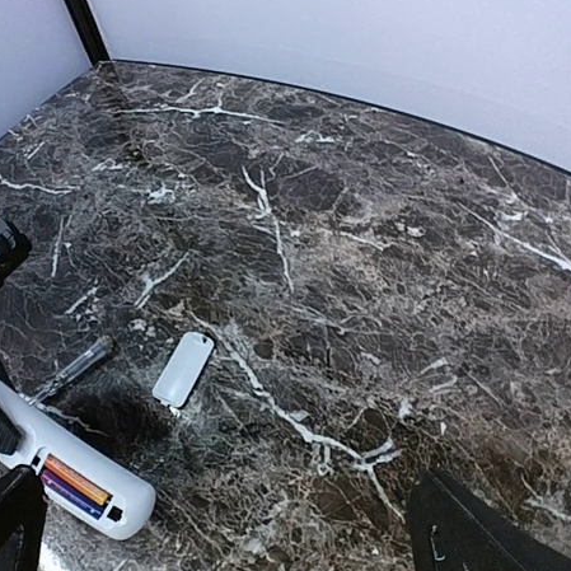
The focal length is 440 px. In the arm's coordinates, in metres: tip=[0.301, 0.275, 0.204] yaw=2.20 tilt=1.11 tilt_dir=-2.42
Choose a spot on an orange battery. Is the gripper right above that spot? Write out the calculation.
Orange battery: at (74, 481)
Spot straight below the gripper: (285, 539)
Error right in the picture ≈ -0.115 m
Error up in the picture ≈ 0.027 m
Picture right, in the arm's axes = (cos(yaw), sin(yaw)) = (cos(2.20), sin(2.20)) = (-0.589, 0.808)
Picture up, in the arm's axes = (-sin(yaw), cos(yaw)) = (-0.808, -0.589)
Move = error right * picture right + error up * picture up = -0.115 * (-0.589, 0.808) + 0.027 * (-0.808, -0.589) = (0.046, -0.109) m
Target = tip + move = (0.301, 0.275) + (0.046, -0.109) = (0.347, 0.166) m
Length of the move = sqrt(0.046^2 + (-0.109)^2) = 0.118 m
Lined up (within 0.02 m)? 0.118 >= 0.02, so no
